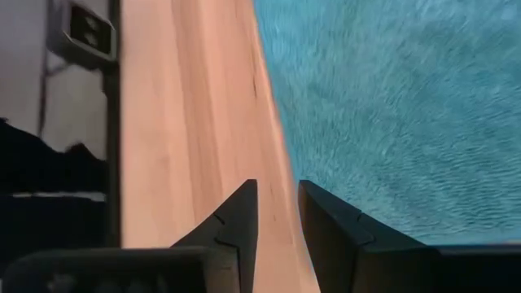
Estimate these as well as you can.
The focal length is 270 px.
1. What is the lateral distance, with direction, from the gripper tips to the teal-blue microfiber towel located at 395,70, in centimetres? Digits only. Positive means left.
-7.2
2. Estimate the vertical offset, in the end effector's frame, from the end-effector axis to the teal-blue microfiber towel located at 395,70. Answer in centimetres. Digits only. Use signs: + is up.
4.2
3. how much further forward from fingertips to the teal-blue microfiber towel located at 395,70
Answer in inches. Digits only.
2.7
